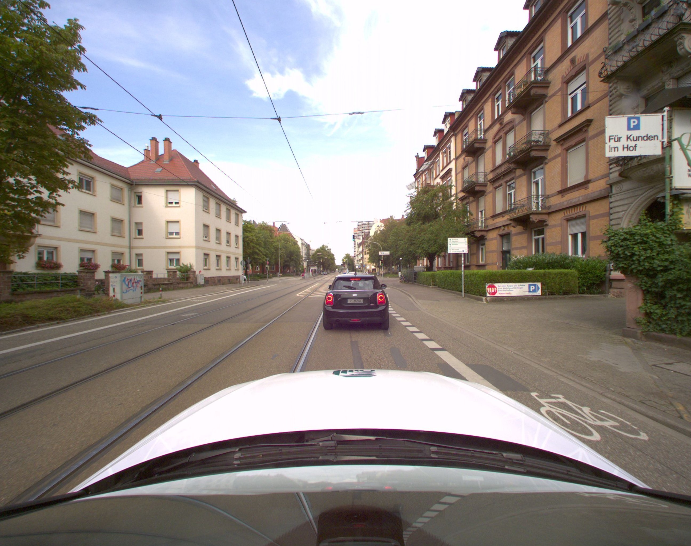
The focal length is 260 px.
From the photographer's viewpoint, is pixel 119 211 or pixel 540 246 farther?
pixel 119 211

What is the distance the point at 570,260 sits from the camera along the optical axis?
501 inches

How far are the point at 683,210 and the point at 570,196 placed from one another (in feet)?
33.7

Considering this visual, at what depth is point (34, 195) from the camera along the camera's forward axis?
8352 millimetres

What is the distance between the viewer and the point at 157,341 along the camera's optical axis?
594 cm

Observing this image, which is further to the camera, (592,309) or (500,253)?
(500,253)

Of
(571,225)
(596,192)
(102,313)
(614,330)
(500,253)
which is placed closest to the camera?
(614,330)

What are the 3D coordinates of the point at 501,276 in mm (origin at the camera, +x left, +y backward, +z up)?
(-6560, -11195, -203)

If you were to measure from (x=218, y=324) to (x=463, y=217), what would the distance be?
66.4 ft

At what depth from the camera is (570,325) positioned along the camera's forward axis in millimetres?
6528

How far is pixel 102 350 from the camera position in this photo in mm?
5346

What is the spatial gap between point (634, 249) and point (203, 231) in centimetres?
3063

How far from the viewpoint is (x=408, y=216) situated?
24645mm

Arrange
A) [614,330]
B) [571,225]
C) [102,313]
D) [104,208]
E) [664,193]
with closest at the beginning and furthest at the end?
[664,193] → [614,330] → [102,313] → [571,225] → [104,208]

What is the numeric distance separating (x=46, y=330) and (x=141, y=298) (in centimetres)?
617

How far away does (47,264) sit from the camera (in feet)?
57.4

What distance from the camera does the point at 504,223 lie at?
18465 mm

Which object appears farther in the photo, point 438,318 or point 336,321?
point 438,318

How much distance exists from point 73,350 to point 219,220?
27745 mm

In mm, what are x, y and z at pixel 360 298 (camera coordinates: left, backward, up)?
(-246, -6318, -651)

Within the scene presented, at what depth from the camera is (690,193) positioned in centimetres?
475

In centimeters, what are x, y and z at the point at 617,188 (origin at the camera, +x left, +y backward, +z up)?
(-1136, -1100, 350)

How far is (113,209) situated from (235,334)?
1009 inches
